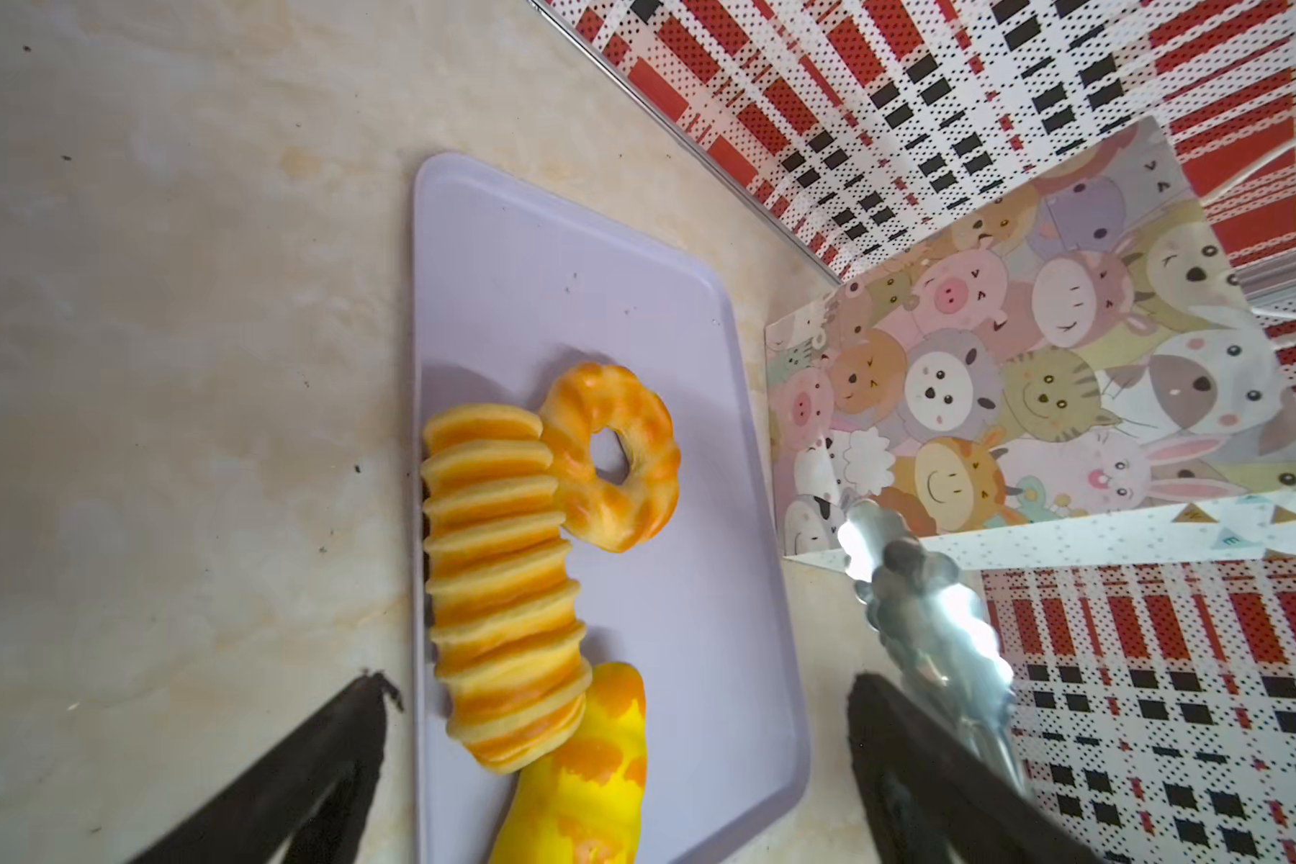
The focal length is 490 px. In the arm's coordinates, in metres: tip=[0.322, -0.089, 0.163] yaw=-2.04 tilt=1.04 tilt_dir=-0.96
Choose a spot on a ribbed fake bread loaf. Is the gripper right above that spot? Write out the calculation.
Ribbed fake bread loaf: pixel (514, 670)
Where the gripper would land: (387, 679)
Gap right in the picture ≈ 0.037 m
Gap up in the picture ≈ 0.003 m
Picture right, in the arm's axes = (cos(yaw), sin(yaw)) = (cos(-2.04), sin(-2.04)) = (-0.452, -0.892)
Picture up, in the arm's axes = (-sin(yaw), cos(yaw)) = (0.892, -0.452)
Move = gap right × picture right + gap up × picture up = 0.037 × (-0.452, -0.892) + 0.003 × (0.892, -0.452) = (-0.014, -0.034) m
Goal = tip + move = (0.322, -0.089) + (-0.014, -0.034) = (0.308, -0.123) m
Length of the move = √((-0.014)² + (-0.034)²) = 0.037 m
Lined up (within 0.02 m)? 0.037 ≥ 0.02, so no
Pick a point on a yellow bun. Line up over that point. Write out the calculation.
Yellow bun: pixel (595, 400)
Where the gripper would land: (387, 679)
Gap right in the picture ≈ 0.082 m
Gap up in the picture ≈ 0.132 m
Picture right, in the arm's axes = (cos(yaw), sin(yaw)) = (cos(-2.04), sin(-2.04)) = (-0.452, -0.892)
Picture up, in the arm's axes = (-sin(yaw), cos(yaw)) = (0.892, -0.452)
Move = gap right × picture right + gap up × picture up = 0.082 × (-0.452, -0.892) + 0.132 × (0.892, -0.452) = (0.081, -0.133) m
Goal = tip + move = (0.322, -0.089) + (0.081, -0.133) = (0.403, -0.222) m
Length of the move = √(0.081² + (-0.133)²) = 0.156 m
Lined up already (within 0.02 m)? 0.156 ≥ 0.02, so no
